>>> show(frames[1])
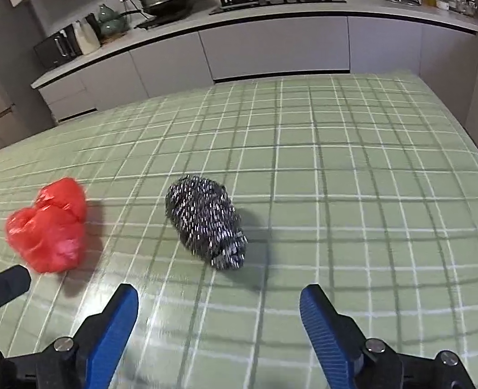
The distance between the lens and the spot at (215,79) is 58 in.
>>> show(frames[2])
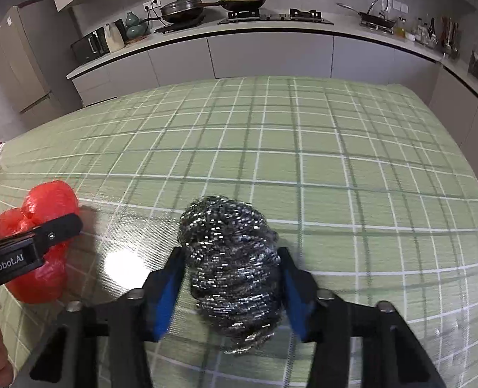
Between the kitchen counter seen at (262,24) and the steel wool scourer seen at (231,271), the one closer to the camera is the steel wool scourer.
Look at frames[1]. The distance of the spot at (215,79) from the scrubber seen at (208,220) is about 57 in.
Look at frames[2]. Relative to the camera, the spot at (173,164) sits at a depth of 7 in.
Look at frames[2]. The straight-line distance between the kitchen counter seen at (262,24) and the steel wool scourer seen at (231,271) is 53 in.
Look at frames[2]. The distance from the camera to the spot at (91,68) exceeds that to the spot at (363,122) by 41 in.
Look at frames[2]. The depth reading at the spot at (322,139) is 7 in.
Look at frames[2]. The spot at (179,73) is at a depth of 50 in.
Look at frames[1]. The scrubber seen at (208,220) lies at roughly 7 in from the camera.
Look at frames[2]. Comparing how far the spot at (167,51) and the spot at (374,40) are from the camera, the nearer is the spot at (374,40).
